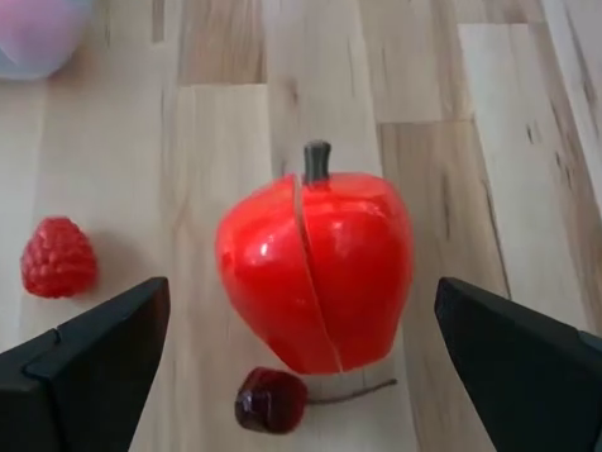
Not the length, the width: how wide is the red toy apple in cm? 5.6 cm
From where this photo was taken, how far away is the dark cherry in cm? 12.3 cm
distance the red toy apple at pixel (318, 275) and the small red raspberry at pixel (58, 257)
(in cm) 8.4 cm
How much distance separates the camera from the small red raspberry in cm? 13.0 cm
